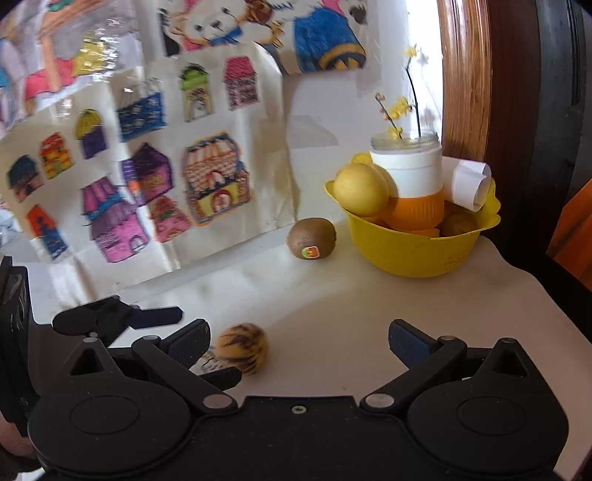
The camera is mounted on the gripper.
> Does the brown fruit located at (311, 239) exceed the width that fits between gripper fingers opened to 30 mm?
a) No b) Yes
b
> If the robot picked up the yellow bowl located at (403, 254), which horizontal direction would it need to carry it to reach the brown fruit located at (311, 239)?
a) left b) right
a
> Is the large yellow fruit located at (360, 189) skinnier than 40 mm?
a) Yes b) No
b
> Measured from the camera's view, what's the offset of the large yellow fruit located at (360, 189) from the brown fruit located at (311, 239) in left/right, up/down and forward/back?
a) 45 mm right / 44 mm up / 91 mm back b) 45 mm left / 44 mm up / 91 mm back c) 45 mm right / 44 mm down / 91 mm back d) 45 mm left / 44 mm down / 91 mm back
a
